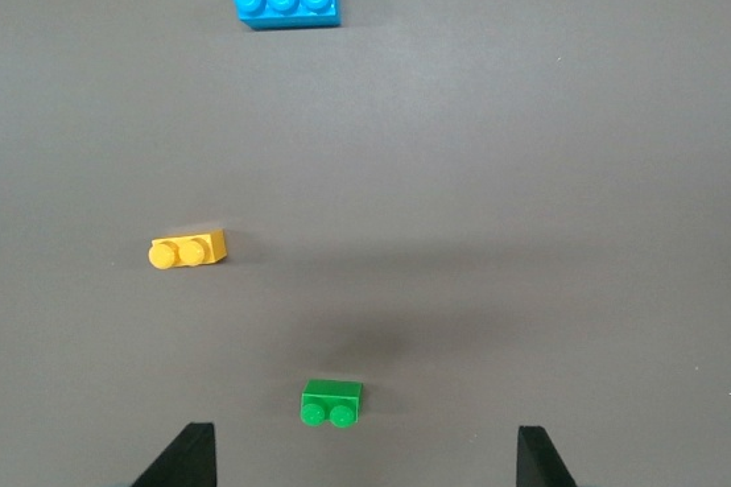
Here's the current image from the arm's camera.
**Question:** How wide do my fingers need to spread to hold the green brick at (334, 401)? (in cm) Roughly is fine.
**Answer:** about 6 cm

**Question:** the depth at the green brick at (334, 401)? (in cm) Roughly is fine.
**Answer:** about 56 cm

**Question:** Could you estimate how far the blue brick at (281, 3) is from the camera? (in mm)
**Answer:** about 475 mm

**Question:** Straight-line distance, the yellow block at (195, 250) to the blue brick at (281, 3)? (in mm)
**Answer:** about 254 mm

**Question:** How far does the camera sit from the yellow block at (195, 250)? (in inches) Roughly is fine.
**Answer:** about 20 in

